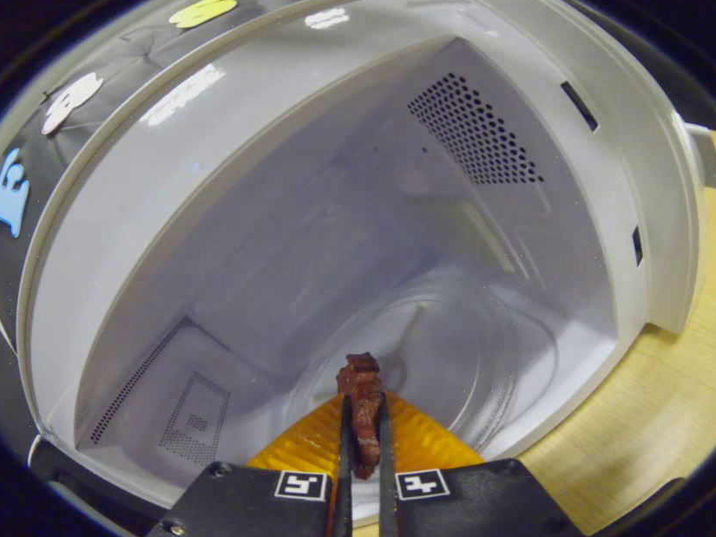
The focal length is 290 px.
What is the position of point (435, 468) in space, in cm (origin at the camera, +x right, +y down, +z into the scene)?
(2.5, 7.2, 6.5)

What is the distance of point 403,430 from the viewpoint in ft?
0.309

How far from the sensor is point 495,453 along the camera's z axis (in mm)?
109

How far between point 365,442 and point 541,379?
11.4 centimetres

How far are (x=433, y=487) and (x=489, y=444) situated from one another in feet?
0.326

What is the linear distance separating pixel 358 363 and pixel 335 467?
0.265 feet

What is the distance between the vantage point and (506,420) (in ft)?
0.405

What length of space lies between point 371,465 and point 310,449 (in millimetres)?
26

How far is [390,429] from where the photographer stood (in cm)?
9.3

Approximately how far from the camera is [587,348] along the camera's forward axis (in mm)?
119

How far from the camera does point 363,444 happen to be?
89 mm

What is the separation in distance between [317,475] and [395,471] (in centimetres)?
2.5

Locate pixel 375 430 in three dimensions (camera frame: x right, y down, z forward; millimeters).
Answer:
(8, 75, 97)

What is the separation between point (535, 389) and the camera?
4.98 inches

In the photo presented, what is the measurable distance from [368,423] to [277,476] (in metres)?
0.053

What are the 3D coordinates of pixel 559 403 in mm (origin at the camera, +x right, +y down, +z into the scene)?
(113, 82, 107)

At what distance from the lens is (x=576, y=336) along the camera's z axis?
13.0cm

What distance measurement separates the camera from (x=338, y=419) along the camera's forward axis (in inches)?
4.14
